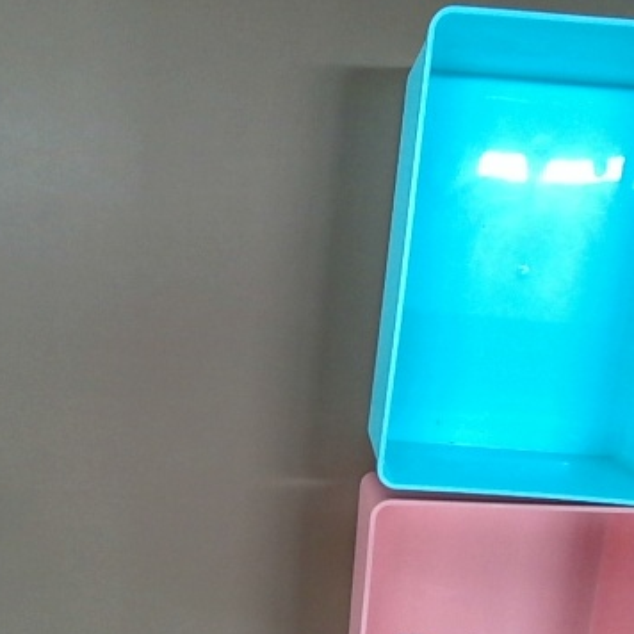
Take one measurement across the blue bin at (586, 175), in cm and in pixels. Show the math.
True size ≈ 32.5 cm
Opposite edges: (556, 497), (610, 21)
Apparent size = √((610 − 556)² + (497 − 21)²) = 479 px
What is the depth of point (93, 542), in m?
0.611
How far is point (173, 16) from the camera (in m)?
0.527
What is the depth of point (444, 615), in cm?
62.3
